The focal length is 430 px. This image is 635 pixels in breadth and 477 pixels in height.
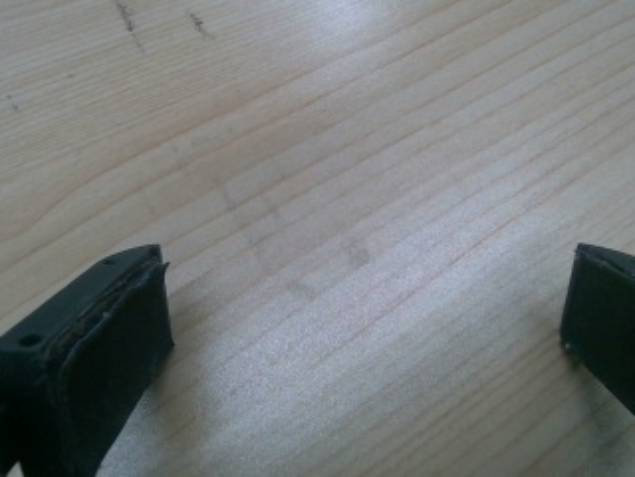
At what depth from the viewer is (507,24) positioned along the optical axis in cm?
14.6

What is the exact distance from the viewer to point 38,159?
0.406 feet

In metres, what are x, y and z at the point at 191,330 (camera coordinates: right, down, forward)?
(-0.030, 0.022, 0.101)

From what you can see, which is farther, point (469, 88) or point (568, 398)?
point (469, 88)

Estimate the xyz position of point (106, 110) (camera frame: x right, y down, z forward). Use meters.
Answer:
(-0.065, -0.039, 0.132)

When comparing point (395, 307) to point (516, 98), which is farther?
point (516, 98)

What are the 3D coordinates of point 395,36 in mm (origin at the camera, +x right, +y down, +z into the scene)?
(26, -68, 144)

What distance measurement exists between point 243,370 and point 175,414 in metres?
0.017

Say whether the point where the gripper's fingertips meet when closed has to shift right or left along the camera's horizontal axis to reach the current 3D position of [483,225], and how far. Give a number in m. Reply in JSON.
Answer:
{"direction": "right", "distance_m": 0.033}

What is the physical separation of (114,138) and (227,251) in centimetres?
5.2

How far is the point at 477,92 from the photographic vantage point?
0.133 meters

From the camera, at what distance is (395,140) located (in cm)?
12.5

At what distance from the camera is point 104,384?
6.8cm

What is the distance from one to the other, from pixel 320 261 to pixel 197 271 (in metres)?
0.031

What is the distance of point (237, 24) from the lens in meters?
0.148

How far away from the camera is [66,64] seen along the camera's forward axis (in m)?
0.141

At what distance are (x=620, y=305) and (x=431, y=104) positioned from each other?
0.081 meters

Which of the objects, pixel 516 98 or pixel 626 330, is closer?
pixel 626 330

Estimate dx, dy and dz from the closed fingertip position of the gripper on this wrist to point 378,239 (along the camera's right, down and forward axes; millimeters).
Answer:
(6, -7, -3)

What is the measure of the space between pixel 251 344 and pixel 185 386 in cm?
1.7

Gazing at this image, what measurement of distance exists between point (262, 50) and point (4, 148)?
84 mm

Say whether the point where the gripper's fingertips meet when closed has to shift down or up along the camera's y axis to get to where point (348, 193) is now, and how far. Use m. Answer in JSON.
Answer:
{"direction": "up", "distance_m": 0.020}

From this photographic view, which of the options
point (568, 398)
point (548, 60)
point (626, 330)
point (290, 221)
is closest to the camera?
point (626, 330)

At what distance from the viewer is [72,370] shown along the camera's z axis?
6.0 cm

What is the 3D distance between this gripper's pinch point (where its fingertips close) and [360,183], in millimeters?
23

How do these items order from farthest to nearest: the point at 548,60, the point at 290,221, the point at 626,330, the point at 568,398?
the point at 548,60 > the point at 290,221 > the point at 568,398 > the point at 626,330

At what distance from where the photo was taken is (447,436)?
0.090 metres
